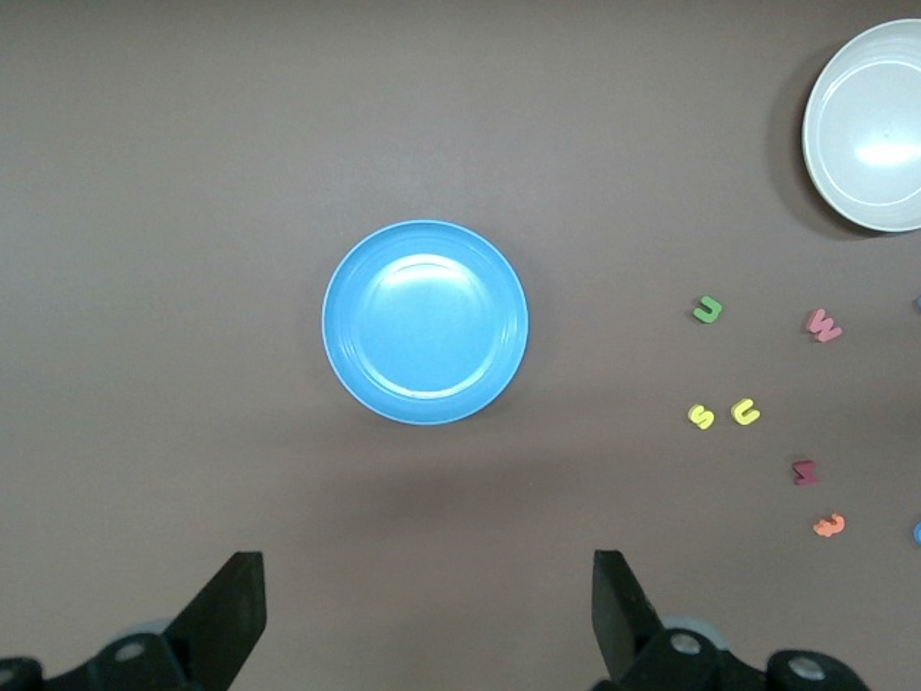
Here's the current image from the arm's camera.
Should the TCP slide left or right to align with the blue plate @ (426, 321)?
Left.
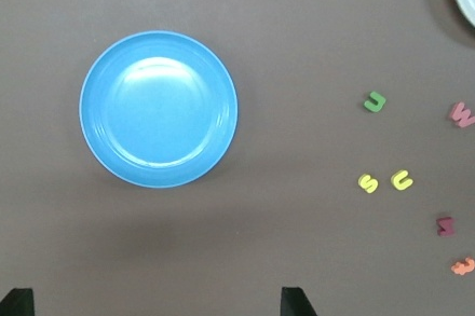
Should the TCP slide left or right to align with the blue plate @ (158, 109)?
Left.
